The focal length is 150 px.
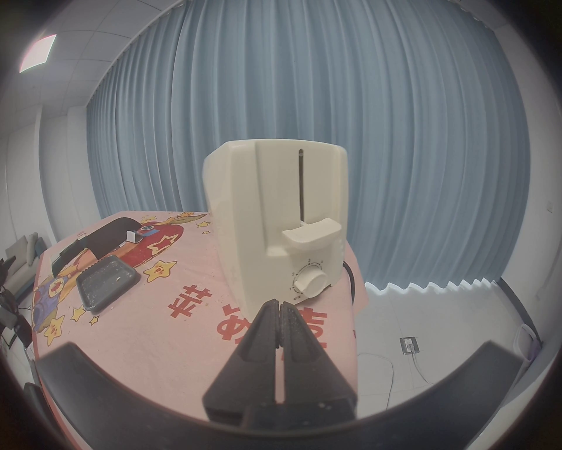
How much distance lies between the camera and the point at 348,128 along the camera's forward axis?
2.263 ft

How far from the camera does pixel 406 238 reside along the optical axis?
32.46 inches

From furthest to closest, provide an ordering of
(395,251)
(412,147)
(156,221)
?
(395,251)
(412,147)
(156,221)

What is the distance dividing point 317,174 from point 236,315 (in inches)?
6.43

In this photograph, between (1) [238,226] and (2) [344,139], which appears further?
(2) [344,139]

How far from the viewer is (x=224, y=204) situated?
0.107m

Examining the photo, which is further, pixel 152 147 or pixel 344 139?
pixel 152 147

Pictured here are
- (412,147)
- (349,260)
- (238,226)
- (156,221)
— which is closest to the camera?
(238,226)

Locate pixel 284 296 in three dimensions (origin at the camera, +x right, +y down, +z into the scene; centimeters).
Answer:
(0.4, 6.8, 13.6)

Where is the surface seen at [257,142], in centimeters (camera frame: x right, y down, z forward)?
(-1.5, -5.4, 9.2)

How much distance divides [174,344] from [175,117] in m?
1.346

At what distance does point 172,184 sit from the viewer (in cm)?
106.3

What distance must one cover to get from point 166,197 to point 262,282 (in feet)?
4.846

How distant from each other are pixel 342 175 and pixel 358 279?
0.297 m

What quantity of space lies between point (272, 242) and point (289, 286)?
0.157 ft

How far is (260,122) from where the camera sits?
0.771 metres

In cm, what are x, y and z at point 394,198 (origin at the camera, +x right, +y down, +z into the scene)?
(67.5, -15.6, 77.2)

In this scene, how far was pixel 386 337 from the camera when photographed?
0.654m

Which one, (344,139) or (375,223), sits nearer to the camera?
(344,139)

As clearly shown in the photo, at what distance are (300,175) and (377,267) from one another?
1156 mm

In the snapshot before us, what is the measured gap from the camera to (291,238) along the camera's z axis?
11.2cm

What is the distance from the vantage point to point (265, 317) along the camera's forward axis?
0.073 m

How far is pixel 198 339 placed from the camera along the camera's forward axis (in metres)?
0.116
